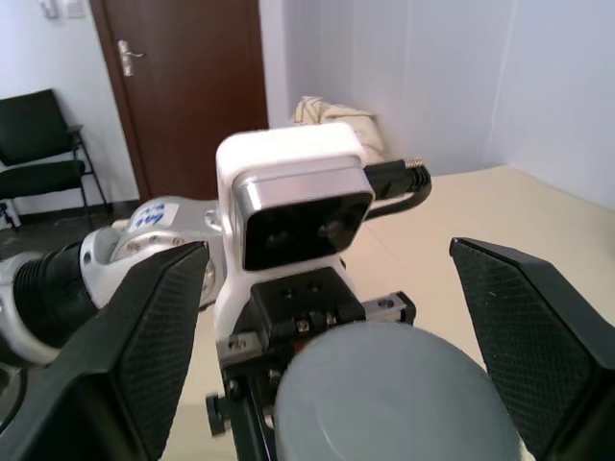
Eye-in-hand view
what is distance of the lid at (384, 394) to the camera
~7.6 centimetres

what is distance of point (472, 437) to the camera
~7.0 centimetres

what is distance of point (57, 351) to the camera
~21.8 centimetres

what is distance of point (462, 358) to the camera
~8.4 centimetres

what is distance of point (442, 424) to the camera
~7.2 centimetres

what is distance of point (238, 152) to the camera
~11.3 centimetres

